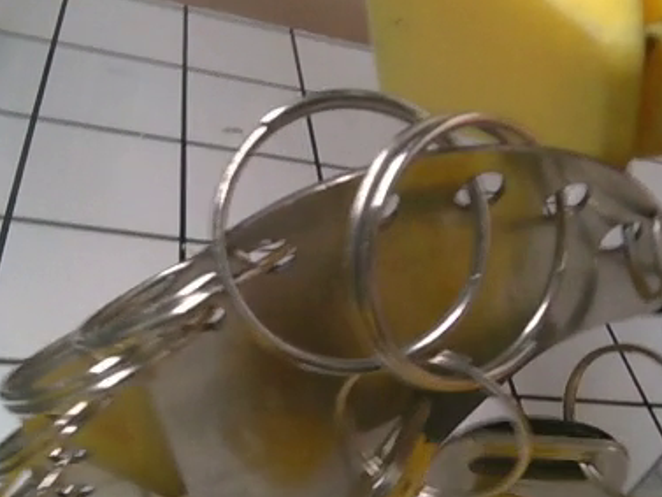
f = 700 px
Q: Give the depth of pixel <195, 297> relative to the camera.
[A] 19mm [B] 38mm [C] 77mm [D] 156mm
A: [C] 77mm
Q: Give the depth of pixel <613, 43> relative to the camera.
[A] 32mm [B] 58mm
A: [B] 58mm
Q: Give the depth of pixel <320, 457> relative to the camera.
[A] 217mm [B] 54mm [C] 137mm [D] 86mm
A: [D] 86mm
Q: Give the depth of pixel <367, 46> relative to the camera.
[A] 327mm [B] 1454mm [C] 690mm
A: [C] 690mm
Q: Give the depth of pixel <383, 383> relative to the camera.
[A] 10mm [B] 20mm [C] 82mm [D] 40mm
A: [C] 82mm
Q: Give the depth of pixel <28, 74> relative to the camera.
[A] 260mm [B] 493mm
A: [B] 493mm
